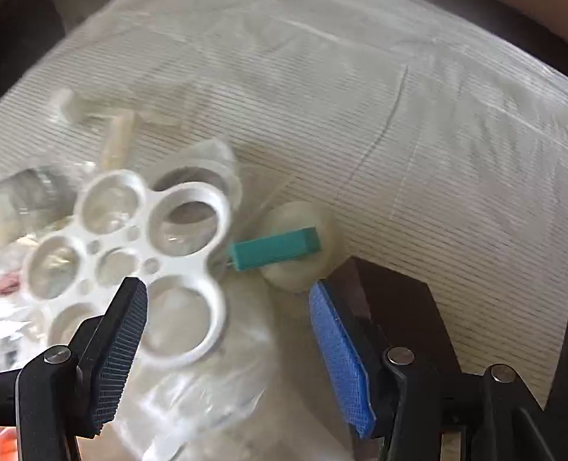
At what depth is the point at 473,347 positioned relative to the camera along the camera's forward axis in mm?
210

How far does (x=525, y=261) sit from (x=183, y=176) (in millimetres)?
252

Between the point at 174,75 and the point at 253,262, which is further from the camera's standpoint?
the point at 174,75

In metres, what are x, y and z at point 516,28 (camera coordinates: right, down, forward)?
(0.564, -0.432, 0.626)

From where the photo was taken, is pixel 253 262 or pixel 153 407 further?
pixel 253 262

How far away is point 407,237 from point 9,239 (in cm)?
24.6

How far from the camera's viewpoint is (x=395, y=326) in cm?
15.6

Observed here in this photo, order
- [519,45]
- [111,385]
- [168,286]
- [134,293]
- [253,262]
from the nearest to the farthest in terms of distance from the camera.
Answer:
[111,385] < [134,293] < [168,286] < [253,262] < [519,45]

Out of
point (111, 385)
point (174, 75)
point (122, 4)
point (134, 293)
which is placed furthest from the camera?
point (122, 4)

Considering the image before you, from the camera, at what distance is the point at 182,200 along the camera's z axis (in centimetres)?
16.5

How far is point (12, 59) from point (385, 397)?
92.0 centimetres

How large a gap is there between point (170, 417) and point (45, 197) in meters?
0.147

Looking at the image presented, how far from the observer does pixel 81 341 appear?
0.081 m

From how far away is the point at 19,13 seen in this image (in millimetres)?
541

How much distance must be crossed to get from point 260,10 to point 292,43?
0.060 metres

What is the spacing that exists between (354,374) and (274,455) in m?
0.074

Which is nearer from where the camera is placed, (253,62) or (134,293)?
(134,293)

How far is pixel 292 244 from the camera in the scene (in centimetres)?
17.4

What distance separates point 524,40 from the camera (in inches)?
25.13

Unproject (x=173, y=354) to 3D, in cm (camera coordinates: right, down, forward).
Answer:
(-4.0, 4.8, 12.8)

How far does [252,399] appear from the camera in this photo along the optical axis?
121mm

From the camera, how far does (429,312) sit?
18.3cm

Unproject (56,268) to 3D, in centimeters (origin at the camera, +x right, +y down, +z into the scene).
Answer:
(-10.8, 2.1, 15.2)
